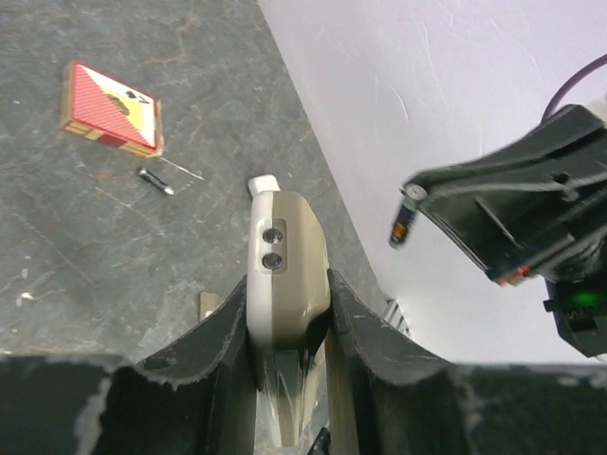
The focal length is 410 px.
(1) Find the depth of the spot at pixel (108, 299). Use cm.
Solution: 35.9 centimetres
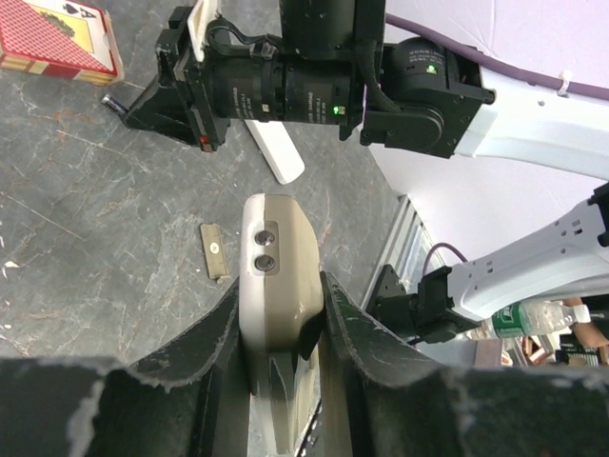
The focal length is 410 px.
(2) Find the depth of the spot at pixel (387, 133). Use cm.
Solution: 29.7 centimetres
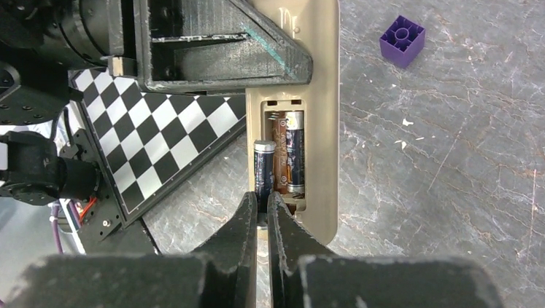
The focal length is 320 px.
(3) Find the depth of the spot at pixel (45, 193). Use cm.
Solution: 40.7 centimetres
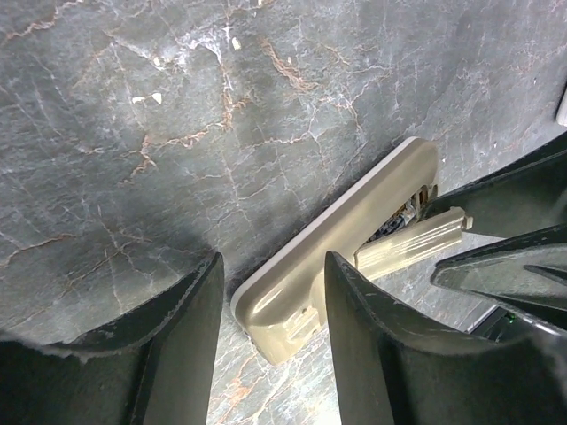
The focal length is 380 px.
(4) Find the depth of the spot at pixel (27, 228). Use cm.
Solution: 10.3 centimetres
